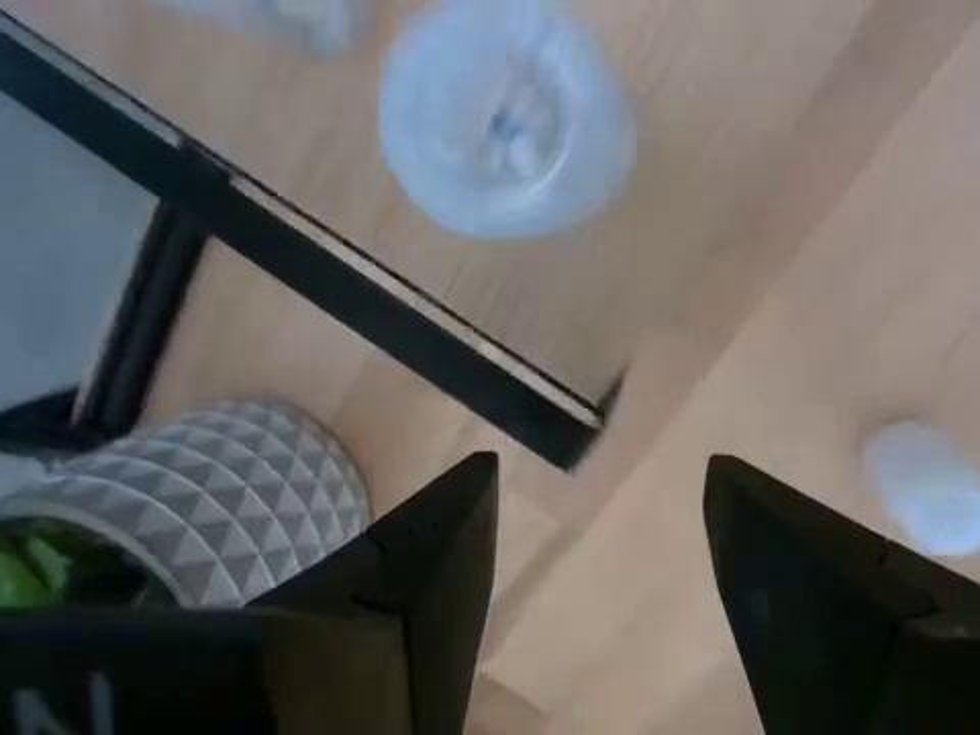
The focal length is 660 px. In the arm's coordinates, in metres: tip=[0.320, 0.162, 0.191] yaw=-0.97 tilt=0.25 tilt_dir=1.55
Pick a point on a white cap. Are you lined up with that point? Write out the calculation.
White cap: pixel (940, 497)
Spot straight below the gripper: (658, 330)
Gap right in the picture ≈ 0.104 m
Gap up in the picture ≈ -0.050 m
Picture right, in the arm's axes = (cos(yaw), sin(yaw)) = (cos(-0.97), sin(-0.97)) = (0.565, -0.825)
Picture up, in the arm's axes = (-sin(yaw), cos(yaw)) = (0.825, 0.565)
Move = gap right × picture right + gap up × picture up = 0.104 × (0.565, -0.825) + (-0.050) × (0.825, 0.565) = (0.018, -0.114) m
New position = tip + move = (0.320, 0.162) + (0.018, -0.114) = (0.338, 0.048) m
Length of the move = √(0.018² + (-0.114)²) = 0.115 m
Lined up (within 0.02 m)? 0.115 ≥ 0.02, so no
